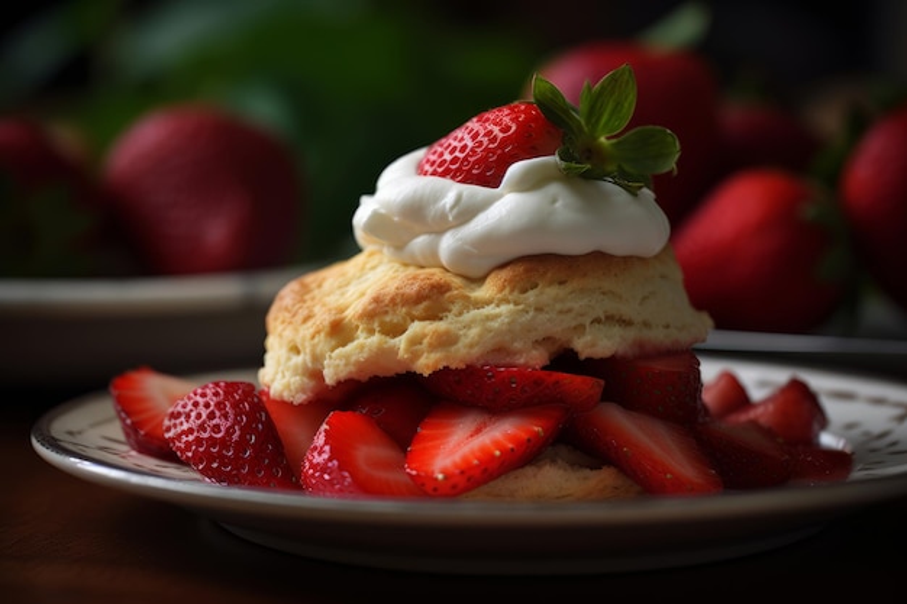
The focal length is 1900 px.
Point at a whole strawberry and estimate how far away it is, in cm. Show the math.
Location: (559, 138)
Endpoints: (429, 147), (670, 132)
Size in pixels = sqrt((670 - 429)^2 + (147 - 132)^2) = 241 px
Physical size: about 4.2 cm
Depth = focal length * physical size / size in pixels = 1900 * 4.2 / 241 = 33.1 cm
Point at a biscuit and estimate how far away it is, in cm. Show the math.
Location: (471, 319)
Endpoints: (267, 336), (706, 315)
Size in pixels = sqrt((706 - 267)^2 + (336 - 315)^2) = 440 px
Physical size: about 7.6 cm
Depth = focal length * physical size / size in pixels = 1900 * 7.6 / 440 = 32.8 cm
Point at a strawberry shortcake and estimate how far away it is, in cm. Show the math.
Location: (502, 339)
Endpoints: (119, 386), (803, 386)
Size in pixels = 803 - 119 = 684 px
Physical size: about 11.9 cm
Depth = focal length * physical size / size in pixels = 1900 * 11.9 / 684 = 33.1 cm
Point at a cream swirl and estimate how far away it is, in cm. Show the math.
Location: (503, 217)
Endpoints: (355, 215), (668, 223)
Size in pixels = sqrt((668 - 355)^2 + (223 - 215)^2) = 313 px
Physical size: about 5.5 cm
Depth = focal length * physical size / size in pixels = 1900 * 5.5 / 313 = 33.4 cm
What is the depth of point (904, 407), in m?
0.373
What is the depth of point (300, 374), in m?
0.337
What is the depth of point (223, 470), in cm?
32.8
